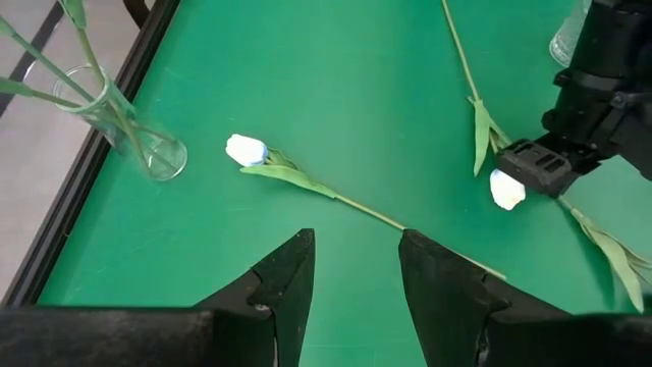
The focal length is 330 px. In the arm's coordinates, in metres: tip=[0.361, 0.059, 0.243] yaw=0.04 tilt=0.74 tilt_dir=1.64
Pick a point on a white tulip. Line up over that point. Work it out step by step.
White tulip: pixel (246, 148)
Spot straight below the gripper: (346, 298)
Gap right in the picture ~ -0.113 m
Gap up in the picture ~ 0.164 m
Picture right, in the arm's axes = (cos(yaw), sin(yaw)) = (cos(0.04), sin(0.04)) = (0.999, 0.040)
Picture up, in the arm's axes = (-sin(yaw), cos(yaw)) = (-0.040, 0.999)
Move = gap right * picture right + gap up * picture up = -0.113 * (0.999, 0.040) + 0.164 * (-0.040, 0.999) = (-0.119, 0.159) m
Target = tip + move = (0.361, 0.059) + (-0.119, 0.159) = (0.242, 0.218) m
Length of the move = sqrt((-0.119)**2 + 0.159**2) = 0.199 m
Lined up already (within 0.02 m)? 0.199 >= 0.02, so no
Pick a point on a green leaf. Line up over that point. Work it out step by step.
Green leaf: pixel (279, 172)
Spot straight below the gripper: (346, 298)
Gap right in the picture ~ -0.073 m
Gap up in the picture ~ 0.133 m
Picture right, in the arm's axes = (cos(yaw), sin(yaw)) = (cos(0.04), sin(0.04)) = (0.999, 0.040)
Picture up, in the arm's axes = (-sin(yaw), cos(yaw)) = (-0.040, 0.999)
Move = gap right * picture right + gap up * picture up = -0.073 * (0.999, 0.040) + 0.133 * (-0.040, 0.999) = (-0.078, 0.130) m
Target = tip + move = (0.361, 0.059) + (-0.078, 0.130) = (0.283, 0.189) m
Length of the move = sqrt((-0.078)**2 + 0.130**2) = 0.152 m
Lined up already (within 0.02 m)? 0.152 >= 0.02, so no
